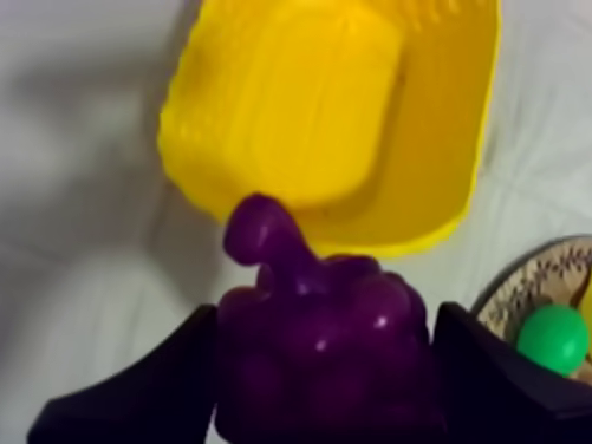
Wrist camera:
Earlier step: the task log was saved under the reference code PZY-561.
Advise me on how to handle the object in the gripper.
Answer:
Keep a gentle but steady grip on its bumpy sides so it doesn't slip or get squashed.
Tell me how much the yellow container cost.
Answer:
Can't tell from the photo.
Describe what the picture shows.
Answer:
Dark gripper fingers hold a shiny purple bunch of what looks like toy grapes near a yellow container on a white cloth, with a patterned dish holding a green item at the right edge.
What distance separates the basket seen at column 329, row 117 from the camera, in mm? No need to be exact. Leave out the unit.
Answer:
375
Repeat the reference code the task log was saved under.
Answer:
The task log was saved under PZY-561.
